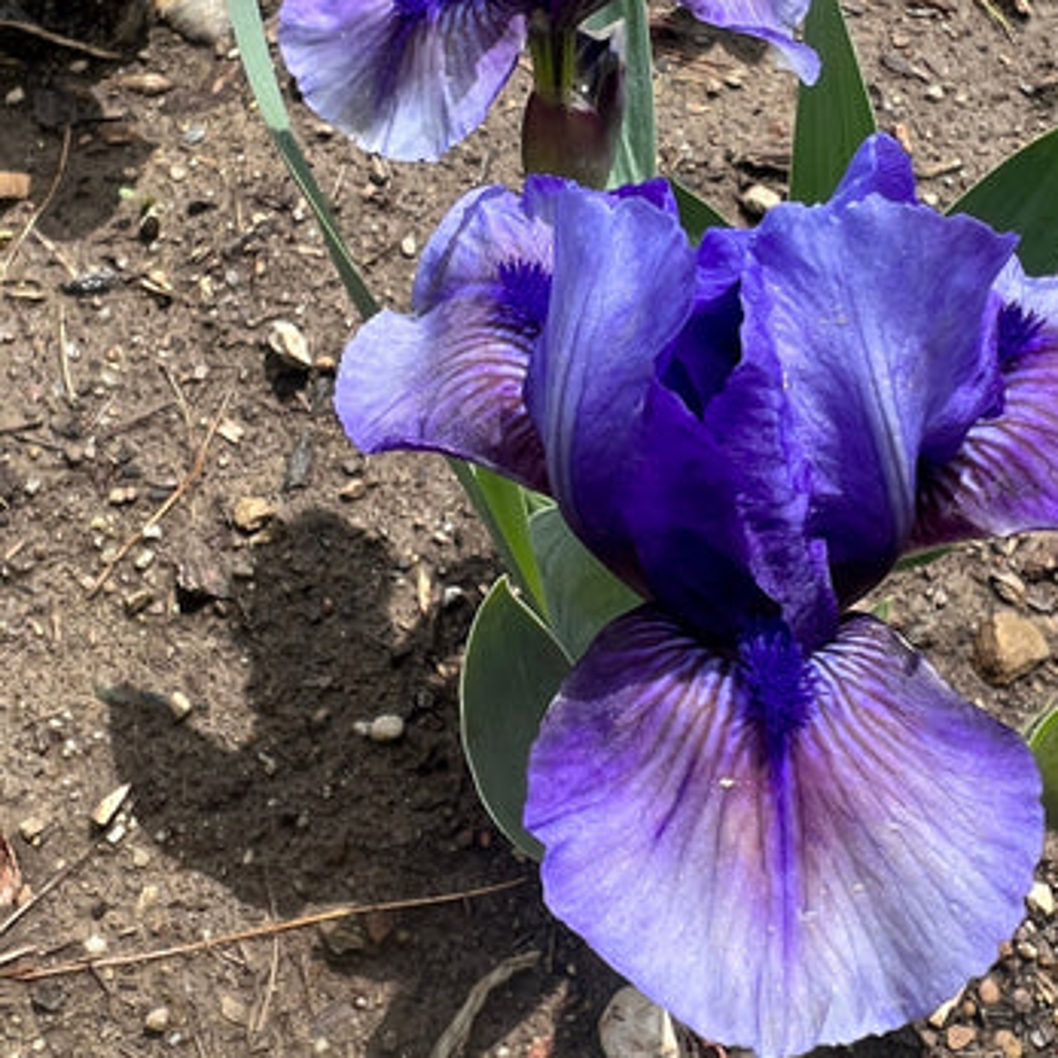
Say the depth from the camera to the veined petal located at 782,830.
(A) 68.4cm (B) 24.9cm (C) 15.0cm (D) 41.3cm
(B)
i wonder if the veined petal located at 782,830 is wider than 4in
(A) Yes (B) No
(B)
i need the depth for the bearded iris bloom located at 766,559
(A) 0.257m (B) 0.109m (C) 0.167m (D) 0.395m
(A)
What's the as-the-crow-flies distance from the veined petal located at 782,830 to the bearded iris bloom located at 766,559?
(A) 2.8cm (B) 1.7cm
(A)
